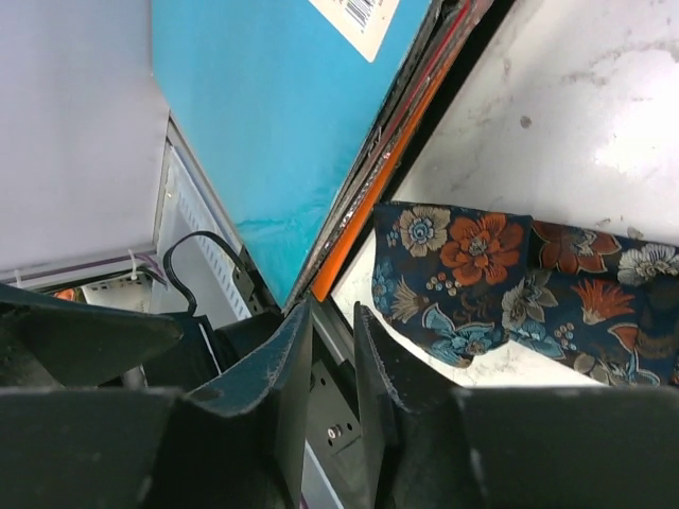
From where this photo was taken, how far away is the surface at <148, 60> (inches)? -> 17.2
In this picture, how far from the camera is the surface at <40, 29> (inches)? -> 14.3
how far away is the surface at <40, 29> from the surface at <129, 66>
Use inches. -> 3.2
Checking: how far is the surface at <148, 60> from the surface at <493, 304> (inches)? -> 17.3
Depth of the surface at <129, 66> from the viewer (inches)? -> 16.9
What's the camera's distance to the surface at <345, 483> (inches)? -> 14.0
